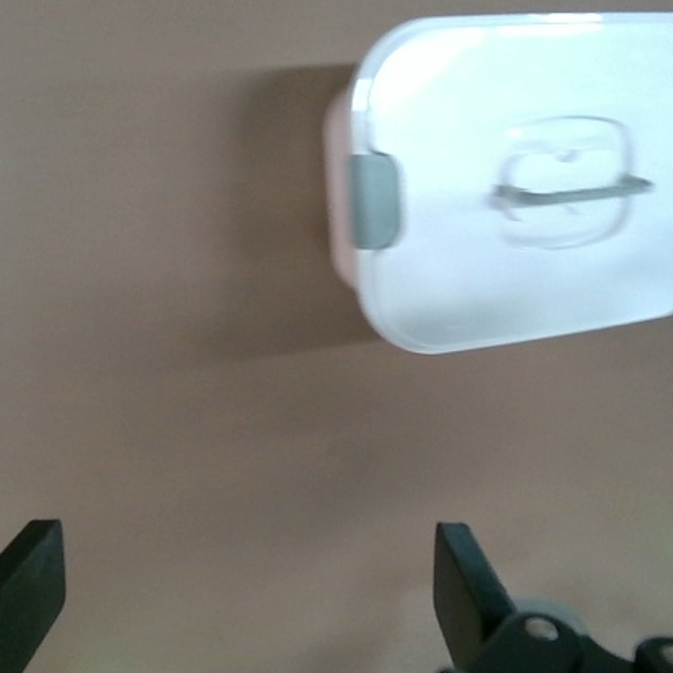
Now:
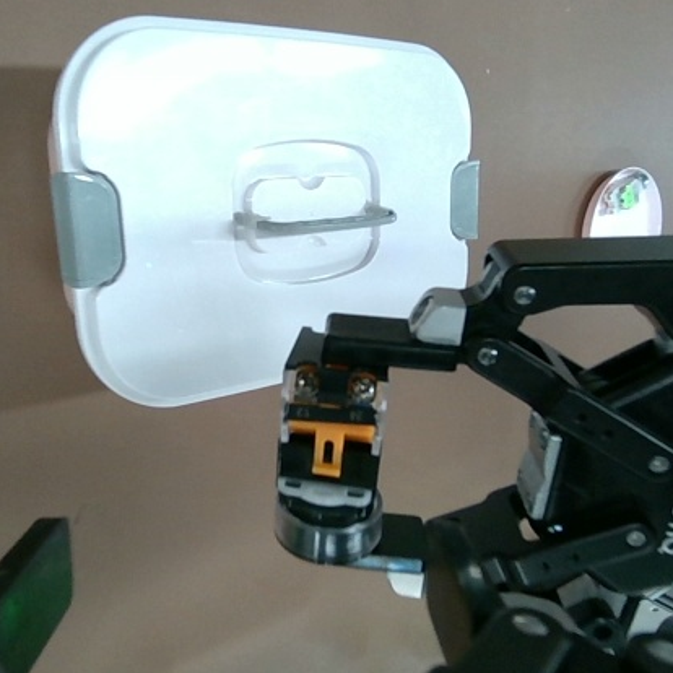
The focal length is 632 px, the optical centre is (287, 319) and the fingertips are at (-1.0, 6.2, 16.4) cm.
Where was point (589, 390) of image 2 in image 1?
out of view
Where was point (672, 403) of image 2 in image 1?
out of view
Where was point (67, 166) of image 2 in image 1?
[358, 149]
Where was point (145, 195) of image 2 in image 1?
[419, 171]
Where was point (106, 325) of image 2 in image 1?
[384, 282]
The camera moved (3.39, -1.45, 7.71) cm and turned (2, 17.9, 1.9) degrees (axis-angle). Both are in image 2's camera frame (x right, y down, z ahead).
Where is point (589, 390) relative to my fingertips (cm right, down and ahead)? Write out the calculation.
In image 1: out of view, so can't triangulate
Estimated depth ≈ 21.1 cm
Right of the camera = (x - centre x) × depth / focal length = (589 - 287) × 21.1 / 632 = 10.1 cm
Down from the camera = (y - centre y) × depth / focal length = (390 - 319) × 21.1 / 632 = 2.4 cm
Offset = (right, down, depth) - fingertips = (10.1, 2.4, 21.1) - (-1.0, 6.2, 16.4) = (11.1, -3.8, 4.7) cm
Would closing now pinch that exact spot? no
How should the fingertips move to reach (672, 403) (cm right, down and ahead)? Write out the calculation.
In image 1: out of view, so can't triangulate
Estimated depth ≈ 20.2 cm
Right of the camera = (x - centre x) × depth / focal length = (672 - 287) × 20.2 / 632 = 12.3 cm
Down from the camera = (y - centre y) × depth / focal length = (403 - 319) × 20.2 / 632 = 2.7 cm
Offset = (right, down, depth) - fingertips = (12.3, 2.7, 20.2) - (-1.0, 6.2, 16.4) = (13.3, -3.5, 3.8) cm
Would closing now pinch that exact spot? no
